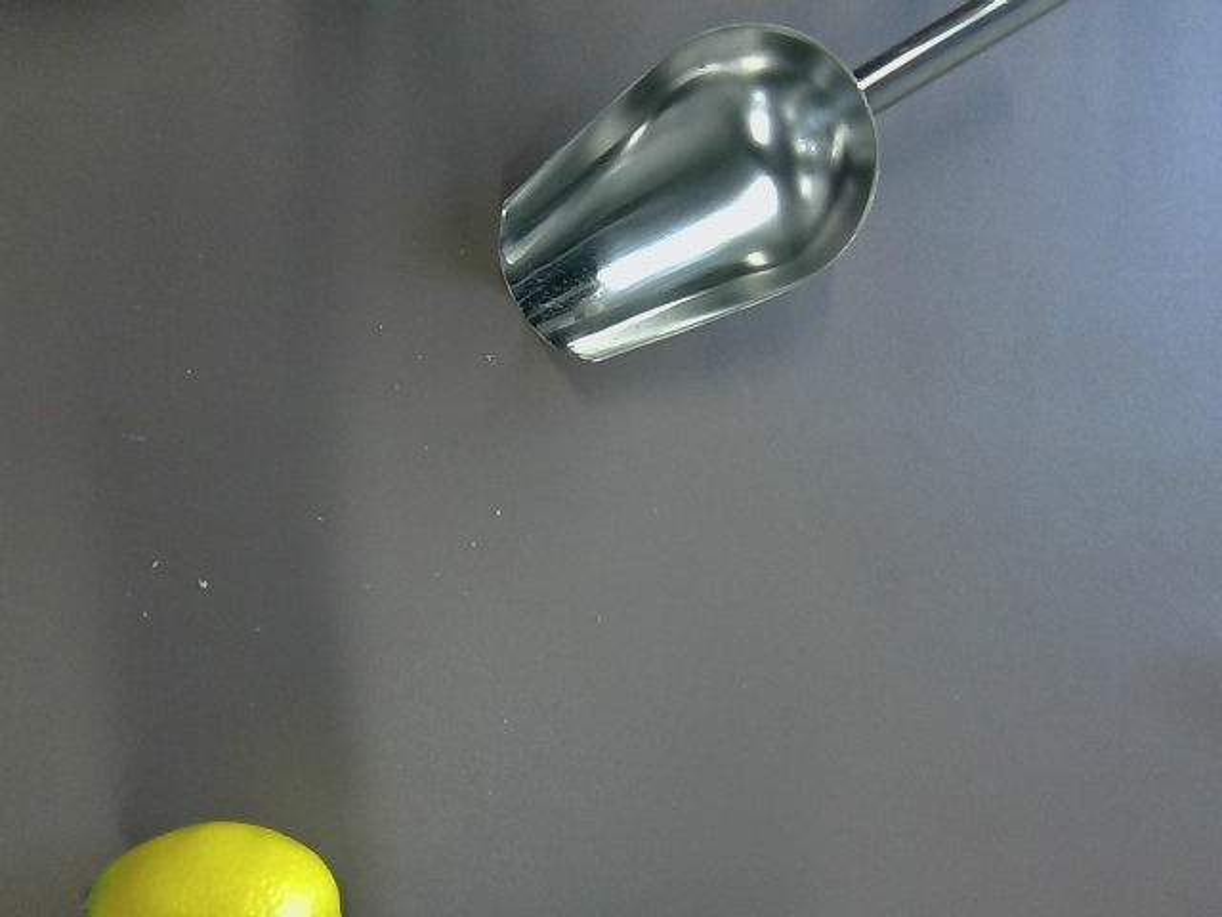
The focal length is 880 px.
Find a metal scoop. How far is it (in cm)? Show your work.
Location: (718, 182)
Endpoints: (694, 39), (855, 233)
Size in the image = √((855 - 694)² + (233 - 39)²) = 252 px
True size ≈ 9.2 cm
Distance from the camera = focal length · true size / size in the image = 880 · 9.2 / 252 = 32.1 cm
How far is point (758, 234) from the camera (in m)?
0.340
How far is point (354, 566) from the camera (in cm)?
35.2
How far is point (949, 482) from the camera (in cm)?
38.1
